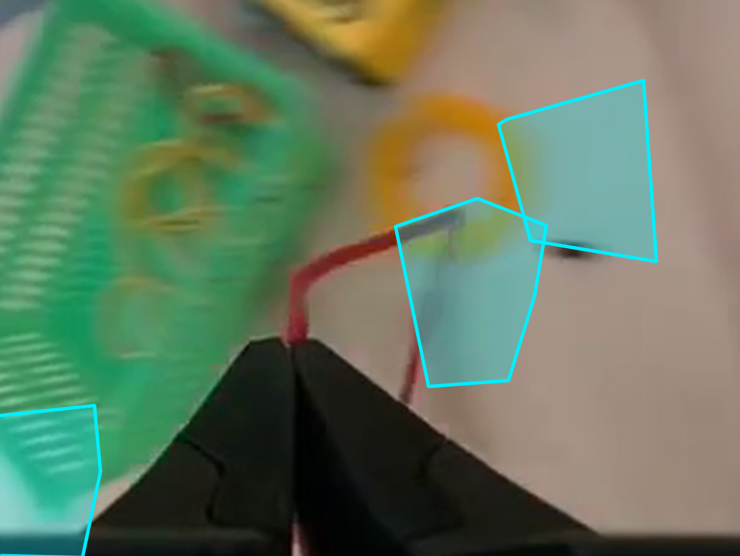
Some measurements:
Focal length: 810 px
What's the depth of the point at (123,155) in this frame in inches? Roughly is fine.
12 inches
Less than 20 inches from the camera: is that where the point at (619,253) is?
yes
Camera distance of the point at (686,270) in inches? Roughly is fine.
9 inches
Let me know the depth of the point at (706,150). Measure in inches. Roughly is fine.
9 inches
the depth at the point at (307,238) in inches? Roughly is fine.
11 inches
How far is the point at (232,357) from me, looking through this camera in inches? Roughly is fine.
11 inches
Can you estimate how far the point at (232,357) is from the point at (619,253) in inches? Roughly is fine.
5 inches
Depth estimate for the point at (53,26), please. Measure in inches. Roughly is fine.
10 inches
